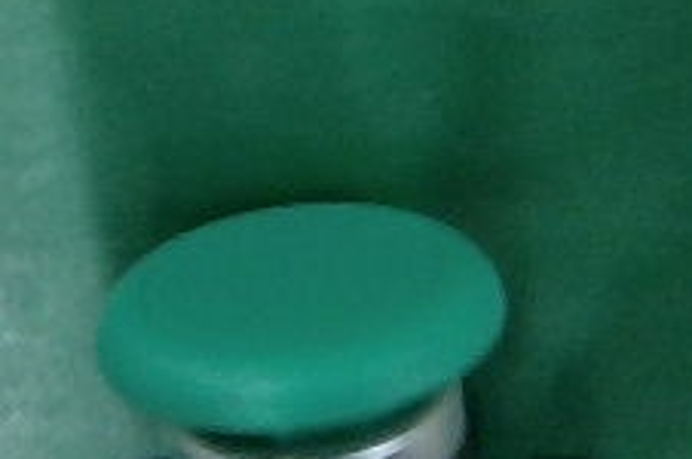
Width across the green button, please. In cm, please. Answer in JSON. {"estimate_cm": 3.8}
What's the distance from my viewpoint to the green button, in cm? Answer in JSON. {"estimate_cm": 13.3}
